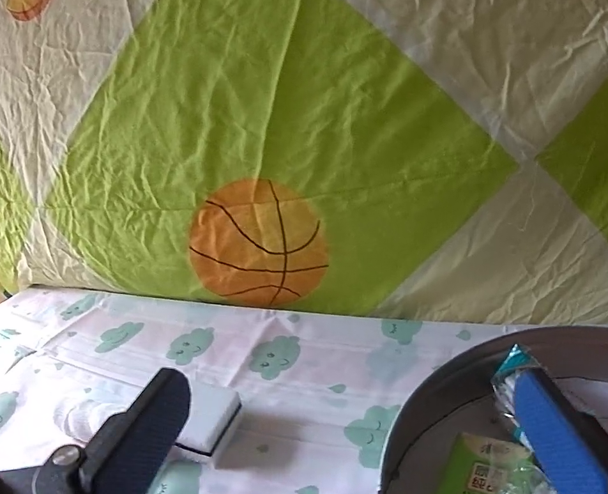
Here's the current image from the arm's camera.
**Okay, the spot at (x=160, y=488) versus the spot at (x=386, y=328): which one's closer to the camera?
1. the spot at (x=160, y=488)
2. the spot at (x=386, y=328)**
1.

**Okay, the spot at (x=211, y=41) versus the spot at (x=483, y=296): which one's closer to the camera?
1. the spot at (x=211, y=41)
2. the spot at (x=483, y=296)**
1.

**Okay, the spot at (x=585, y=399) versus the spot at (x=229, y=39): which one's closer to the camera?
1. the spot at (x=585, y=399)
2. the spot at (x=229, y=39)**
1.

**What's the depth to the spot at (x=590, y=294)?
1. 0.60 m
2. 0.32 m**
2.

**Find the real distance, not the image one, between the spot at (x=211, y=41) and the spot at (x=160, y=488).
1. 1.18 m
2. 0.35 m
3. 0.64 m**
2.

**How long would a straight line from the spot at (x=483, y=296) to the spot at (x=229, y=39) be?
1. 0.34 m
2. 0.57 m**
1.

